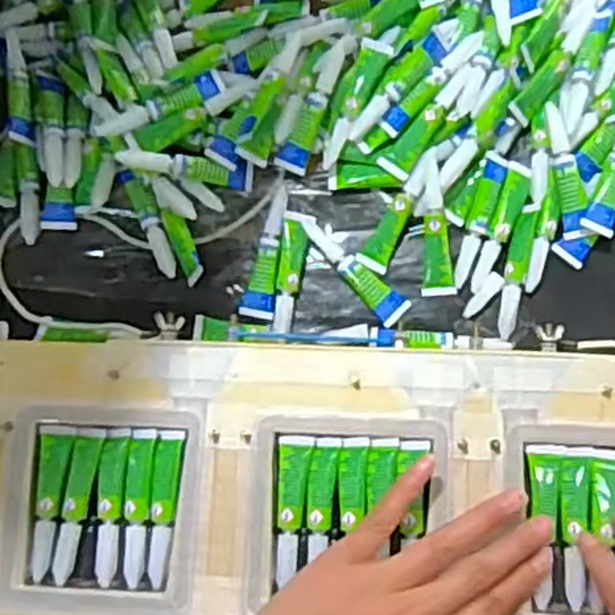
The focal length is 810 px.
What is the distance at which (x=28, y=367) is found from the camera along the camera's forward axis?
0.473 m

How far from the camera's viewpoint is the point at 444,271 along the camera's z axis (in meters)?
0.483

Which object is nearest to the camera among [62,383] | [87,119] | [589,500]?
[589,500]

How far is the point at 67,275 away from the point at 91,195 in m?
0.052

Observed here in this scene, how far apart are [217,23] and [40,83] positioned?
120mm

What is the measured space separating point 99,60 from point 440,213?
0.235m

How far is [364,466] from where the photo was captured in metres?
0.442

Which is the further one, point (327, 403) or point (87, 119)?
point (87, 119)

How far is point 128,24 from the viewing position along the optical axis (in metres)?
0.523

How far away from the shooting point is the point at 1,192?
51.9 centimetres

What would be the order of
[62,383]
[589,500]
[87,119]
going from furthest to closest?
[87,119] > [62,383] > [589,500]

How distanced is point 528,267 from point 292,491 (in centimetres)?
18.9

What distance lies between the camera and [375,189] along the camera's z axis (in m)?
0.497

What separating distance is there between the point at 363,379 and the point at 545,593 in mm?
146

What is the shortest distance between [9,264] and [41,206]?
41mm

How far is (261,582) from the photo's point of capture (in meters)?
0.435

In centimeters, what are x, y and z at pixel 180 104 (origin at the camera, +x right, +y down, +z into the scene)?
(-7.7, -12.5, 49.5)

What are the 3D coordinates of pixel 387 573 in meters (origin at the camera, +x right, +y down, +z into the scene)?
(0.038, 0.124, 0.383)

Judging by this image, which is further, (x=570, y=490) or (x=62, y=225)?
(x=62, y=225)

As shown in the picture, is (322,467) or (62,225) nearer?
(322,467)

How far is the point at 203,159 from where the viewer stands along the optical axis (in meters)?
0.492

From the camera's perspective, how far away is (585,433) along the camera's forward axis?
430 millimetres

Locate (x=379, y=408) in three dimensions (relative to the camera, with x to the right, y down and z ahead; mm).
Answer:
(40, 55, 445)
